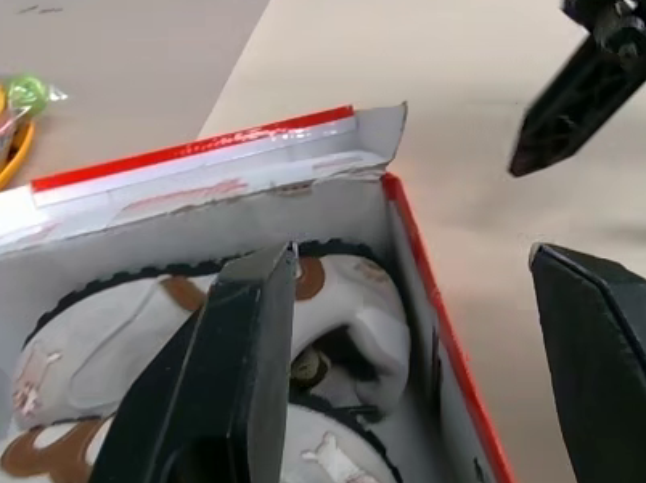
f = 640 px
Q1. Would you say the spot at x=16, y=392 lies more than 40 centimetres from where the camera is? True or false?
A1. false

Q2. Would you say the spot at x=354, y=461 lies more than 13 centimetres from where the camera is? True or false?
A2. true

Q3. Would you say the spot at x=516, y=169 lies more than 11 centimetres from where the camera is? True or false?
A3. true

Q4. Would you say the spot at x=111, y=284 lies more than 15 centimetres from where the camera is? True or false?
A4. true

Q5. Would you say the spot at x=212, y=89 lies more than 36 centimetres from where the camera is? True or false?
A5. true

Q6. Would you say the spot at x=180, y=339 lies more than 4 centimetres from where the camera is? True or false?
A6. true

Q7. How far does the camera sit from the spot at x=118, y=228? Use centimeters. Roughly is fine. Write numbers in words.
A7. twenty-five centimetres

